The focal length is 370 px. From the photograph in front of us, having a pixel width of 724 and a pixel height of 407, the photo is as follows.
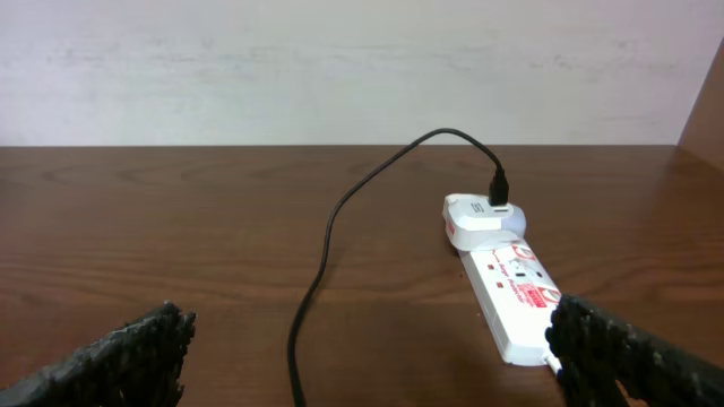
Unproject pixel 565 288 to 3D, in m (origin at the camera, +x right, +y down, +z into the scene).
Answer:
(0.191, 0.081, 0.337)

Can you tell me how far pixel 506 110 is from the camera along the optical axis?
0.597 meters

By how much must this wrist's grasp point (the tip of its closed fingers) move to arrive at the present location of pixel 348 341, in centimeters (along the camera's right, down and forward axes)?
(-0.7, 7.5, 19.2)

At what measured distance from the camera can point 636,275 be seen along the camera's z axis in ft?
1.158

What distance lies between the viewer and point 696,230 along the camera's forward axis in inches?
16.52

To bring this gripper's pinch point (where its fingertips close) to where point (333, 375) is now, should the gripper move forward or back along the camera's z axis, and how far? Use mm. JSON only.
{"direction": "forward", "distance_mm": 167}

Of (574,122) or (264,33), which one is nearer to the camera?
(264,33)

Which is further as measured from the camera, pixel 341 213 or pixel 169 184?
pixel 169 184

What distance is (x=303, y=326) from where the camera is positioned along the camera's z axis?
300 mm

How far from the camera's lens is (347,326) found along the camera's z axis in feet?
0.985

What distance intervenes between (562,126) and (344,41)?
0.388m

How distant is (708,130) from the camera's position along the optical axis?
1.896 ft

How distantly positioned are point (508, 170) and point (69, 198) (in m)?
0.604

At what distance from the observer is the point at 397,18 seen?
20.66 inches

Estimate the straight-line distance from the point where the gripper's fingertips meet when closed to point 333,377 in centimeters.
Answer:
19.0

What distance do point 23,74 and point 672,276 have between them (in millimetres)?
875

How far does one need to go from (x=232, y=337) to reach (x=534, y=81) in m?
0.559

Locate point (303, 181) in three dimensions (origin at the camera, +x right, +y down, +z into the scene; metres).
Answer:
(-0.076, -0.028, 0.511)

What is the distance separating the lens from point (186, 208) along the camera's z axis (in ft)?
1.473

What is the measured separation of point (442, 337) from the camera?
29.0 cm

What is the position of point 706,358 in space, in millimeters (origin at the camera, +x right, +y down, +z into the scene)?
(262, 119, 275)

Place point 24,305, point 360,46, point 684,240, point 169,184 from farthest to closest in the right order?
point 360,46, point 169,184, point 684,240, point 24,305

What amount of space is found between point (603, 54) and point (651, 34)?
6.9 cm

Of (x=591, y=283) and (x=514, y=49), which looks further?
(x=514, y=49)

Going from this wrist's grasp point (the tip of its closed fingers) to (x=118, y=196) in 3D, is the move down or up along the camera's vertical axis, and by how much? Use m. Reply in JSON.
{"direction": "up", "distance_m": 0.042}

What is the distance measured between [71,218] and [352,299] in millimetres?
355

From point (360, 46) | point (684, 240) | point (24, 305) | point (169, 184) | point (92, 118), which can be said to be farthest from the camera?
point (92, 118)
